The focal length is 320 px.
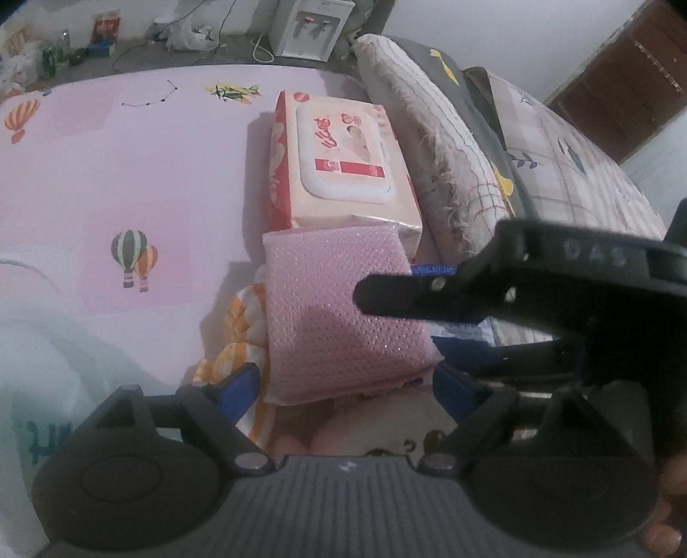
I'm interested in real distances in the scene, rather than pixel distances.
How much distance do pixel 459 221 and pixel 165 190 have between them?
247mm

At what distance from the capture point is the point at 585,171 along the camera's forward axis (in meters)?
0.377

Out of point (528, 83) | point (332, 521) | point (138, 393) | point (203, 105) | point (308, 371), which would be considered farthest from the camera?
point (528, 83)

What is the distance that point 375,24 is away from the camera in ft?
3.665

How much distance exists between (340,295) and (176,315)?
0.115m

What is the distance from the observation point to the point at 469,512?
0.043m

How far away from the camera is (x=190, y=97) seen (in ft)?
0.907

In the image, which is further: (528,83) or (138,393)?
(528,83)

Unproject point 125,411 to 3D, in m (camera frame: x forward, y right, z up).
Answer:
(0.076, -0.067, -0.037)

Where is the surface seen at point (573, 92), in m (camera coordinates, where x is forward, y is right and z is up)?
(1.553, 1.635, 1.428)

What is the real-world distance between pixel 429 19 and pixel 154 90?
5.235 feet

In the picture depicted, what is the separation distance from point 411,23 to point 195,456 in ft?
5.969

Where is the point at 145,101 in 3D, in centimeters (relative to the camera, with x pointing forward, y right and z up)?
(25.3, -21.7, 20.4)

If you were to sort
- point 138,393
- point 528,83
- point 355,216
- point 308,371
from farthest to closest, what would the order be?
point 528,83 → point 355,216 → point 308,371 → point 138,393

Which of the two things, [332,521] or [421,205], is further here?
[421,205]

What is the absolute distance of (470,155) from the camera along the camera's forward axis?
256 millimetres

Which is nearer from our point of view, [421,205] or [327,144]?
[327,144]

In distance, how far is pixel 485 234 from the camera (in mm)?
242

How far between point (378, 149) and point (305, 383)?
0.199m

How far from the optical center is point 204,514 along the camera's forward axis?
0.042 meters

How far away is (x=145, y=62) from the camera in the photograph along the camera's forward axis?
86.5cm

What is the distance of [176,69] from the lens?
28.9 centimetres

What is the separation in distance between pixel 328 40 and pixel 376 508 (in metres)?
1.584
